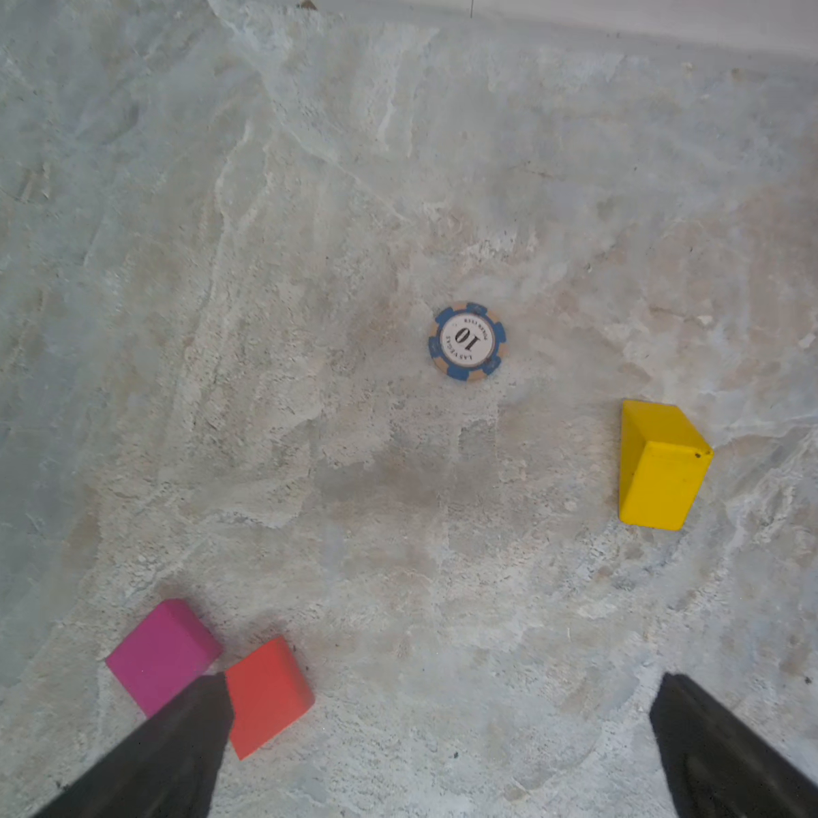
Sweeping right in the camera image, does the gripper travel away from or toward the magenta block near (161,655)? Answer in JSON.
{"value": "away from"}
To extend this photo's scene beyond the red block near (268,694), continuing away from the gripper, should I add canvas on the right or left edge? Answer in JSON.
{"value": "left"}
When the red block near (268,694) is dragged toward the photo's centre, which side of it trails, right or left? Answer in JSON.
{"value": "left"}
